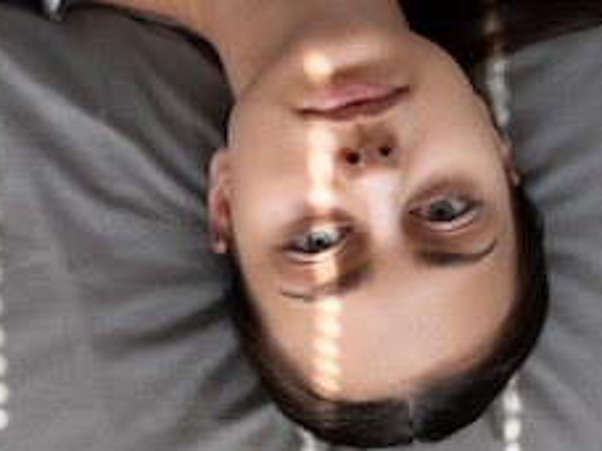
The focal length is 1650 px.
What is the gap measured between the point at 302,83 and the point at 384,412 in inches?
10.2

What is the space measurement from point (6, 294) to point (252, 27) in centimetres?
28

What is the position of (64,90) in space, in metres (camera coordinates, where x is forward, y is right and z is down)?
(1.29, -0.19, -0.11)

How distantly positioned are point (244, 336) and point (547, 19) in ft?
1.16

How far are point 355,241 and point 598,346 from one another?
301 mm

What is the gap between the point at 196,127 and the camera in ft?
4.28

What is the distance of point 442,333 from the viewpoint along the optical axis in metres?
1.14

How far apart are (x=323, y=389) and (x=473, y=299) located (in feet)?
0.43

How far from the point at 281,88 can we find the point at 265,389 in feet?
0.93

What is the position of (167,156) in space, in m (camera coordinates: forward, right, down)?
(1.30, -0.11, -0.05)

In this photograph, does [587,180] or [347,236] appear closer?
[347,236]

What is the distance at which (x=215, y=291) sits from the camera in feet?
4.26

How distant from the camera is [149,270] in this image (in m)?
1.28

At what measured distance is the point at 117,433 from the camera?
49.9 inches

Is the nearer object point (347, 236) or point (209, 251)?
point (347, 236)

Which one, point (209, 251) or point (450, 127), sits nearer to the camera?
point (450, 127)

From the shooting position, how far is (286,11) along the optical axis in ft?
3.85

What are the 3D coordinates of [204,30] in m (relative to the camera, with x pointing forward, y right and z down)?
(1.28, -0.08, -0.15)

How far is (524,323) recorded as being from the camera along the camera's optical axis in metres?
1.22

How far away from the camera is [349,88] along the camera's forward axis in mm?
1088

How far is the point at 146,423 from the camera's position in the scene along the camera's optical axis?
1272mm
